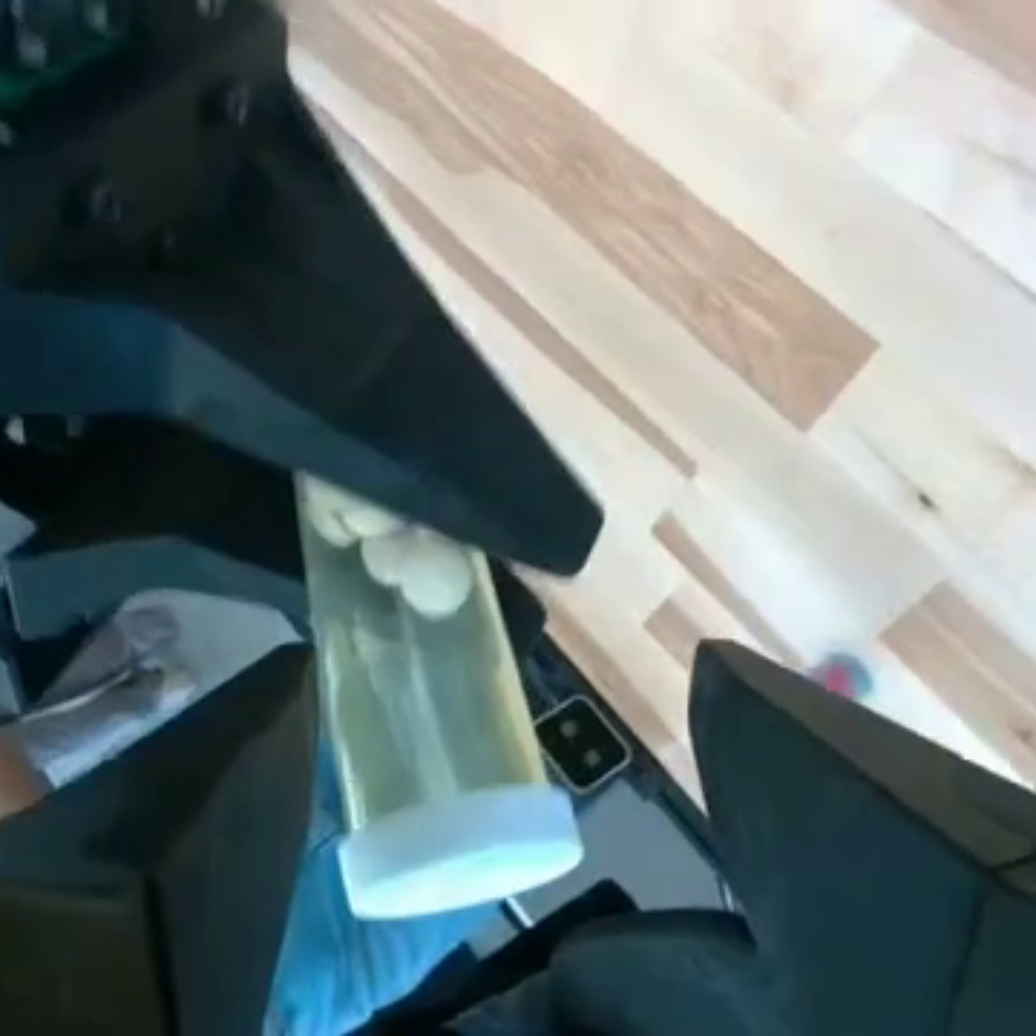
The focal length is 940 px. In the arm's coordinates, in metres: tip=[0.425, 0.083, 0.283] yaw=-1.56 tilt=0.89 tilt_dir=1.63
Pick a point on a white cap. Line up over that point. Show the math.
White cap: pixel (479, 847)
Going straight down, the gripper lands at: (511, 682)
Gap right in the picture ≈ 0.010 m (measured in the arm's xy plane; from this camera angle, the point appears left of the landing spot)
Gap up in the picture ≈ -0.010 m
Picture right, in the arm's axes = (cos(yaw), sin(yaw)) = (cos(-1.56), sin(-1.56)) = (0.011, -1.000)
Picture up, in the arm's axes = (-sin(yaw), cos(yaw)) = (1.000, 0.011)
Move = gap right × picture right + gap up × picture up = 0.010 × (0.011, -1.000) + (-0.010) × (1.000, 0.011) = (-0.010, -0.010) m
New position = tip + move = (0.425, 0.083) + (-0.010, -0.010) = (0.415, 0.073) m
Distance to move = √((-0.010)² + (-0.010)²) = 0.014 m
Lined up to begin with (within 0.02 m)? 0.014 < 0.02, so yes
